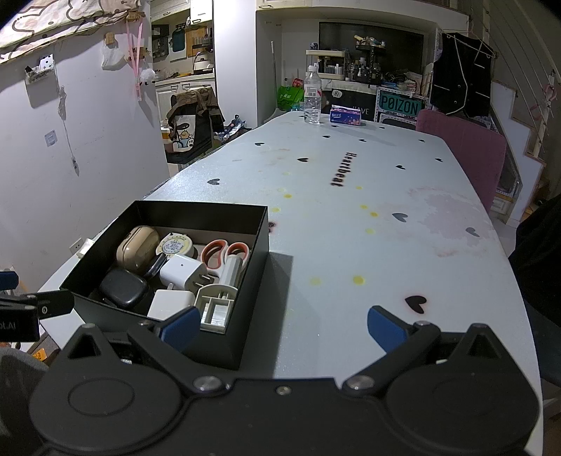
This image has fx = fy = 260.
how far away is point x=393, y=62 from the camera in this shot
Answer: Roughly 1652 millimeters.
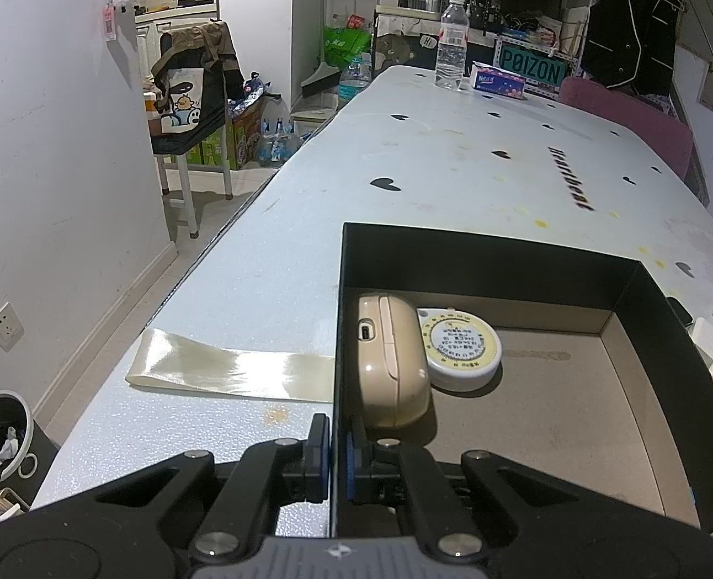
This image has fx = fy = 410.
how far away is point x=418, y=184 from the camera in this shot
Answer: Roughly 419 millimeters.
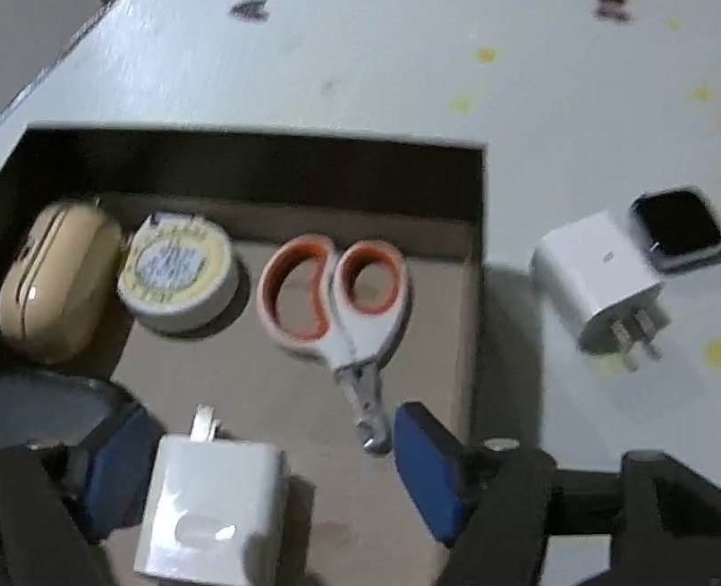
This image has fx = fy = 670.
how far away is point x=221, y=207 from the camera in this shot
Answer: Roughly 288 millimeters.
